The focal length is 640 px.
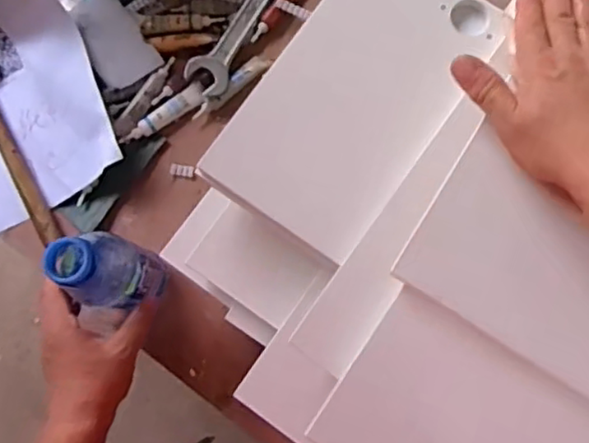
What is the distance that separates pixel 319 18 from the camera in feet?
1.789

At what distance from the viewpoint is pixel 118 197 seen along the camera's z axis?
2.400 feet

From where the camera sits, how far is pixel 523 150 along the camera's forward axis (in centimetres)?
43.5

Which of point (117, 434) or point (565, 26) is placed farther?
point (117, 434)

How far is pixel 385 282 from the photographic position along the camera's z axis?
1.559 feet

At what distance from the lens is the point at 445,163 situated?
1.558ft

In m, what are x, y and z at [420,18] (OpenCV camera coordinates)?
(0.111, -0.179, 0.550)

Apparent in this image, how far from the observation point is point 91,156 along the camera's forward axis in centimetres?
71.3

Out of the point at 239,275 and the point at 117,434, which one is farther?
the point at 117,434

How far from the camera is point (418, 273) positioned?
0.460 m

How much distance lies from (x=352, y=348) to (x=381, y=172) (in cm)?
17.3

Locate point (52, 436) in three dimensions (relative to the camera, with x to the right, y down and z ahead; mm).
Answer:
(-198, 177, 550)

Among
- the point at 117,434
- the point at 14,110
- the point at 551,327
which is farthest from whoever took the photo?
the point at 117,434

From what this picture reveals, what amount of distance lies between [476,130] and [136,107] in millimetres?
416

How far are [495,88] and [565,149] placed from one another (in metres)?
0.067

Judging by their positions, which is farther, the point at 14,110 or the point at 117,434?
the point at 117,434

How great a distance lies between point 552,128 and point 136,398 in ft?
4.132

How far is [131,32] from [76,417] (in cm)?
43.0

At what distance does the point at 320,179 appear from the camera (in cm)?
56.3

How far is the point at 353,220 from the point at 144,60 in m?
0.339

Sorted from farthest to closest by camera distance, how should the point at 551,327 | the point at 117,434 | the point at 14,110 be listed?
the point at 117,434, the point at 14,110, the point at 551,327

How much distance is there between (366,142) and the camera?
1.859 ft

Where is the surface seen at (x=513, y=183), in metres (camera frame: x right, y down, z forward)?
(0.158, -0.027, 0.450)
